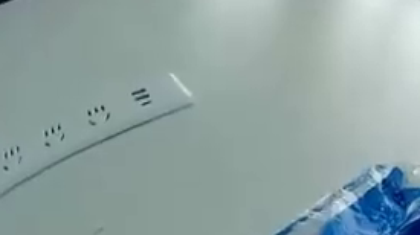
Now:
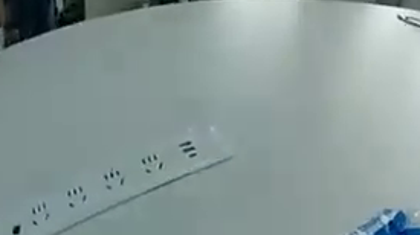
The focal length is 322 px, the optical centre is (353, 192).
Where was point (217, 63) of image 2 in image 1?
[187, 12]
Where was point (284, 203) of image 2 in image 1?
[251, 156]
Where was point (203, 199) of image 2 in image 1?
[152, 152]
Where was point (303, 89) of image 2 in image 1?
[281, 36]
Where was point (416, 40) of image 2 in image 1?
[405, 3]
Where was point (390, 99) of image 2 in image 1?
[379, 51]
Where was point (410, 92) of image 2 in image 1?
[400, 46]
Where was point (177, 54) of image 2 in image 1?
[145, 5]
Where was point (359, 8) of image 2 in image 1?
out of view
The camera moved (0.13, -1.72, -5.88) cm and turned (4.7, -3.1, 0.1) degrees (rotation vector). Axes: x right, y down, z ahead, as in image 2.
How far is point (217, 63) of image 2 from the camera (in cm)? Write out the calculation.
In image 1: (187, 12)
Lens distortion: too large to triangulate
Depth by eye ~ 43.7 cm
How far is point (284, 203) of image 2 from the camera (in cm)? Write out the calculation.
In image 1: (251, 156)
Lens distortion: too large to triangulate
Depth by eye ~ 28.3 cm
